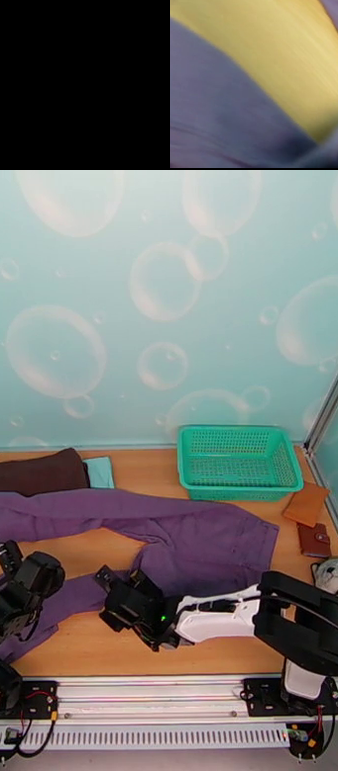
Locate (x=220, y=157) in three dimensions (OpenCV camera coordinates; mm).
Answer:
(-18, 41, 119)

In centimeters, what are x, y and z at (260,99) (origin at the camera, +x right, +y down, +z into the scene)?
(0.4, 1.0, 14.1)

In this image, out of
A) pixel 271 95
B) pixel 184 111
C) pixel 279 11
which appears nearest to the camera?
pixel 184 111

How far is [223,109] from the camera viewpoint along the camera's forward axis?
13.1 centimetres

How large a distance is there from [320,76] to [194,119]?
0.105 meters

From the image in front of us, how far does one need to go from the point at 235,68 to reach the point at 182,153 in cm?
6.2

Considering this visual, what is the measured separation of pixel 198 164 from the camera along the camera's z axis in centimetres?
11.4

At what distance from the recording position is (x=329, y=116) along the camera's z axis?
0.539 ft

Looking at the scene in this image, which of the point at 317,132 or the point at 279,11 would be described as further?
the point at 279,11

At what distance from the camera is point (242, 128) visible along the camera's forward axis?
130mm

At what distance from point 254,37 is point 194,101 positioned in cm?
6.8

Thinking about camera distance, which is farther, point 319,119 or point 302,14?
point 302,14

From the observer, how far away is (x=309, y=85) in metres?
0.167

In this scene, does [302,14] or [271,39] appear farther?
[302,14]

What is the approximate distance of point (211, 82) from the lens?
0.135 m

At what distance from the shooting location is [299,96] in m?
0.160

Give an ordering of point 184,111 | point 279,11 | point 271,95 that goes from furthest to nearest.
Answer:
point 279,11 → point 271,95 → point 184,111

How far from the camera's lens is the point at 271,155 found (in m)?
0.131

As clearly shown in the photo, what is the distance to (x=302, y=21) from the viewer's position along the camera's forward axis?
19.0cm

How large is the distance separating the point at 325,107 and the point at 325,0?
4.53 inches

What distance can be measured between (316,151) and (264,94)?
1.97 inches

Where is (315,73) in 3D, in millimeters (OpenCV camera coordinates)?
(49, -8, 173)

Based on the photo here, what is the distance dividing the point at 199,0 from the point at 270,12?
60 mm
